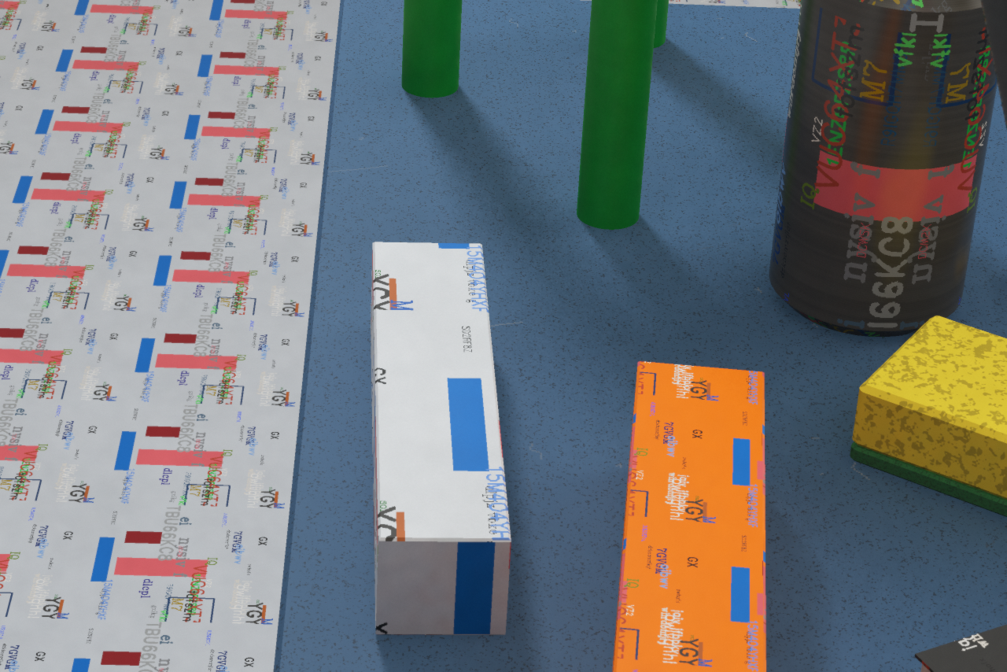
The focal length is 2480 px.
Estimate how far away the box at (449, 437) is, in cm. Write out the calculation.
Real span ≈ 4.1 cm
Edge pixels: (372, 439), (500, 437)
Span in pixels = √((500 - 372)² + (439 - 437)²) = 128 px
Depth = focal length × real span / span in pixels = 2480 × 4.1 / 128 = 79.4 cm
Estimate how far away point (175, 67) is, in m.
3.162
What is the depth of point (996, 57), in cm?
38.8
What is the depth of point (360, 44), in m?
1.133
